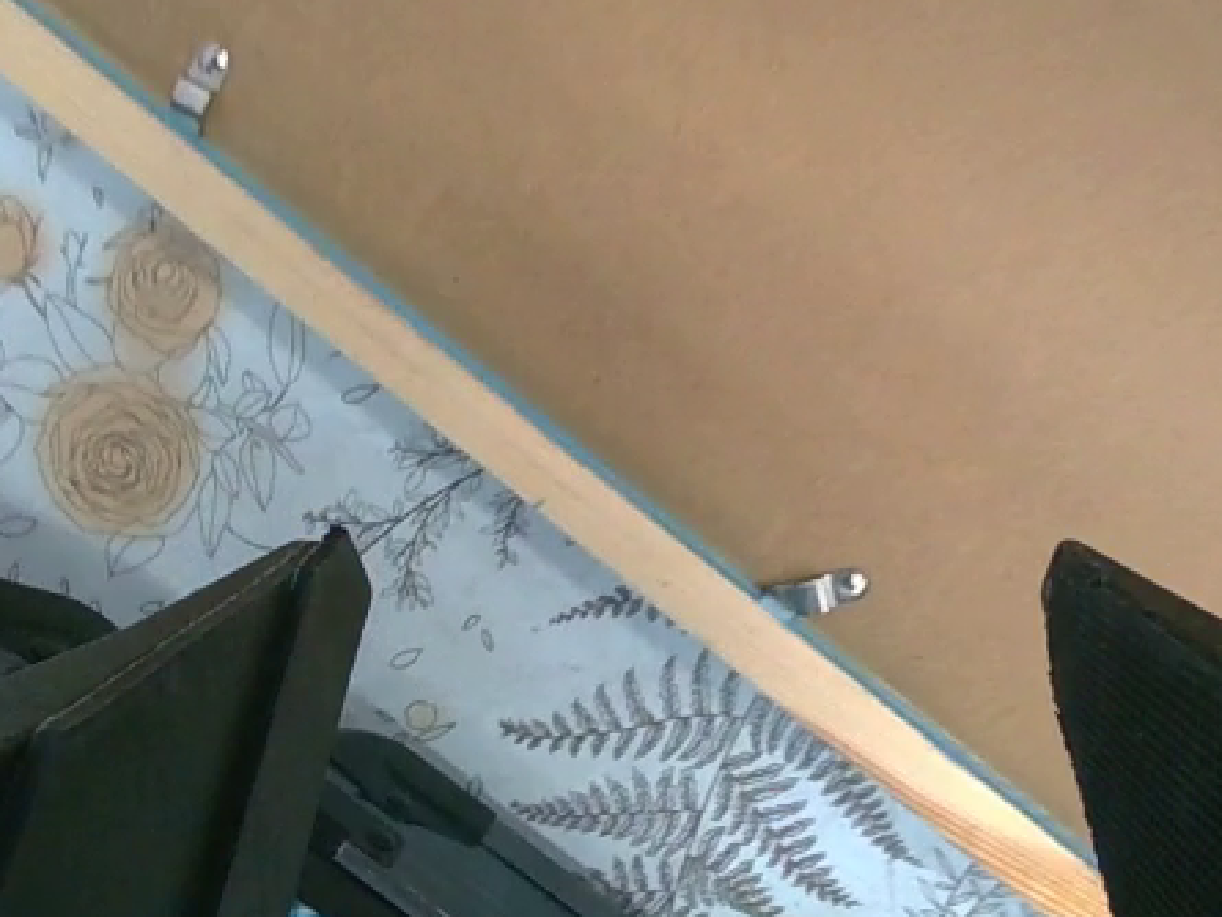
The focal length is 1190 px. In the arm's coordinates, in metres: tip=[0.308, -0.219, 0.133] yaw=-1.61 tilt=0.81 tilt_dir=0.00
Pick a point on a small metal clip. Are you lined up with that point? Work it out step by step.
Small metal clip: pixel (204, 75)
Where the gripper would land if it went straight down: (719, 462)
Offset right in the picture ≈ -0.109 m
Offset up in the picture ≈ 0.083 m
Picture right, in the arm's axes = (cos(yaw), sin(yaw)) = (cos(-1.61), sin(-1.61)) = (-0.039, -0.999)
Picture up, in the arm's axes = (-sin(yaw), cos(yaw)) = (0.999, -0.039)
Move = offset right × picture right + offset up × picture up = -0.109 × (-0.039, -0.999) + 0.083 × (0.999, -0.039) = (0.087, 0.106) m
Target = tip + move = (0.308, -0.219) + (0.087, 0.106) = (0.395, -0.113) m
Distance to move = √(0.087² + 0.106²) = 0.137 m
Lined up (within 0.02 m)? 0.137 ≥ 0.02, so no
